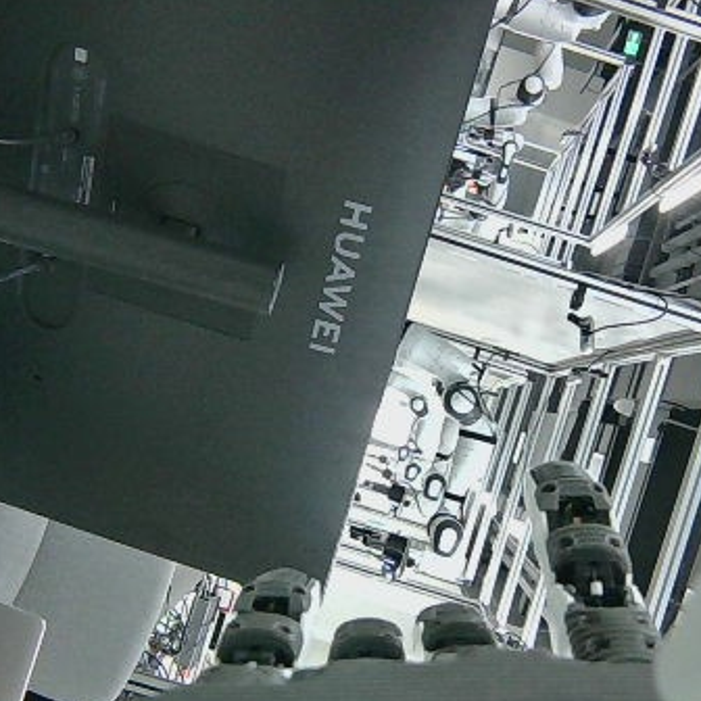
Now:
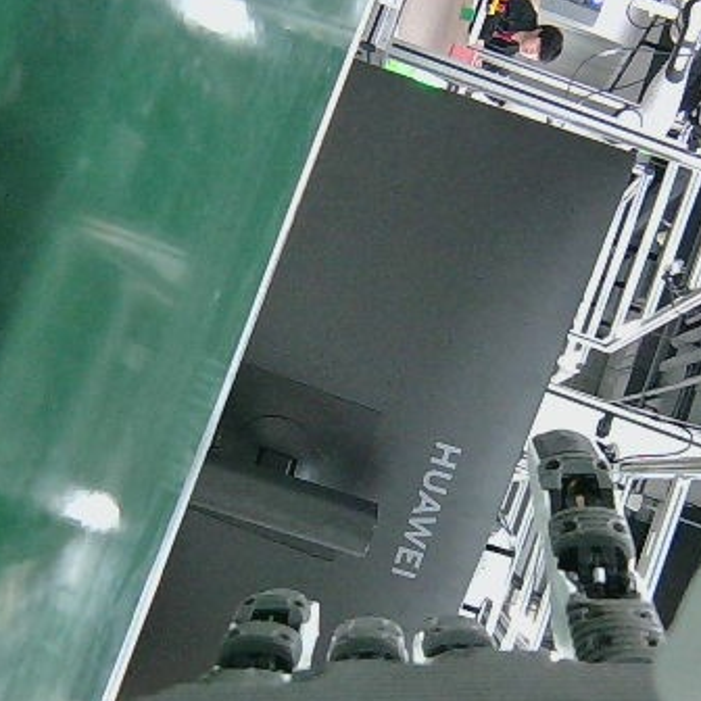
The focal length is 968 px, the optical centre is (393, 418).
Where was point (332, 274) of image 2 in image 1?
[224, 19]
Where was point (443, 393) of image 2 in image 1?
[349, 146]
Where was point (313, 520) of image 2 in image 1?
[212, 274]
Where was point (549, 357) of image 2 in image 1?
[458, 98]
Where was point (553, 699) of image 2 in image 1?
on the gripper
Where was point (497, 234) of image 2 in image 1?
out of view
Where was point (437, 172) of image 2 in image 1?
out of view
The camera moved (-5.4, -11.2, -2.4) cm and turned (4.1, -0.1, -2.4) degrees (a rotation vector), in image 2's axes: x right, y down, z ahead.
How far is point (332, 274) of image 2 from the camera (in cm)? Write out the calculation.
Match in image 1: (224, 19)
Lens distortion: small
Corrected for the turn = (224, 19) rotated by (-4.1, 0.1, 2.4) degrees = (245, 91)
Shift in y = 91 - 274 = -183 px
Pixels from centre = 91 - 418 = -327 px
Depth = (focal length * move down - pixels from centre * move ahead) / shift = (968 * (-11.2) - (-327) * (-2.4)) / (-183) = (-10841.6 - 784.8) / (-183) = -11626.4 / (-183) = 63.5 cm
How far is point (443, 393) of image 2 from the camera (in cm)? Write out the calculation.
Match in image 1: (349, 146)
Lens distortion: small
Corrected for the turn = (349, 146) rotated by (-4.1, 0.1, 2.4) degrees = (361, 218)
Shift in y = 218 - 393 = -175 px
Pixels from centre = 218 - 418 = -200 px
Depth = (focal length * move down - pixels from centre * move ahead) / shift = (968 * (-11.2) - (-200) * (-2.4)) / (-175) = (-10841.6 - 480) / (-175) = -11321.6 / (-175) = 64.7 cm
